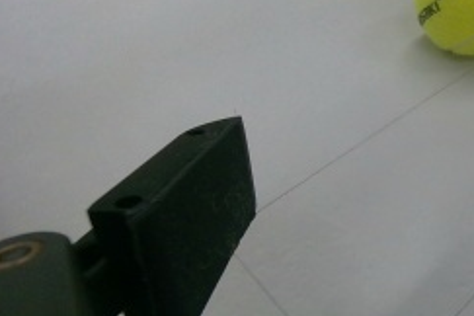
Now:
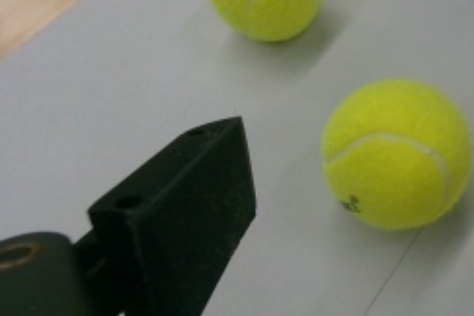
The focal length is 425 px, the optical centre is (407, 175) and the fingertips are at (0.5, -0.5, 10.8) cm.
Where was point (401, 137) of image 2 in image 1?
out of view
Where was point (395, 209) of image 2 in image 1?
[468, 6]
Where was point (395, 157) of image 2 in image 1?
out of view
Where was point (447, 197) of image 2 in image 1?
out of view
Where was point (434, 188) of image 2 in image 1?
out of view
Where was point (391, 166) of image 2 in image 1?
out of view
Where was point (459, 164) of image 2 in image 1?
out of view
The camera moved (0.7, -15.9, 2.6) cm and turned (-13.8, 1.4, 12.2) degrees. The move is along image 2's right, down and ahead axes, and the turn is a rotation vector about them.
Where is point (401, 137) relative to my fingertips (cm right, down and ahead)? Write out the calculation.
Same point in image 1: out of view, so can't triangulate
Depth: about 16.1 cm
Right of the camera = (x - centre x) * depth / focal length = (401 - 407) * 16.1 / 425 = -0.2 cm
Down from the camera = (y - centre y) * depth / focal length = (137 - 175) * 16.1 / 425 = -1.4 cm
Offset = (right, down, depth) - fingertips = (-0.2, -1.4, 16.1) - (0.5, -0.5, 10.8) = (-0.7, -0.9, 5.3) cm
Between the fingers? no
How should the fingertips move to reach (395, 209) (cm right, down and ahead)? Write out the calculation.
Same point in image 1: (468, 6)
Lens distortion: small
With the camera's turn undone = (468, 6) rotated by (13.8, -1.4, -12.2) degrees = (411, -137)
Disparity in y = -137 - 209 = -346 px
Pixels from centre = -137 - 175 = -312 px
Depth = (focal length * move down - pixels from centre * move ahead) / disparity = (425 * (-15.9) - (-312) * 2.6) / (-346) = (-6757.5 - (-811.2)) / (-346) = -5946.3 / (-346) = 17.2 cm
Right of the camera = (x - centre x) * depth / focal length = (395 - 407) * 17.2 / 425 = -0.5 cm
Down from the camera = (y - centre y) * depth / focal length = (209 - 175) * 17.2 / 425 = 1.4 cm
Offset = (right, down, depth) - fingertips = (-0.5, 1.4, 17.2) - (0.5, -0.5, 10.8) = (-1.0, 1.9, 6.4) cm
Between the fingers? no
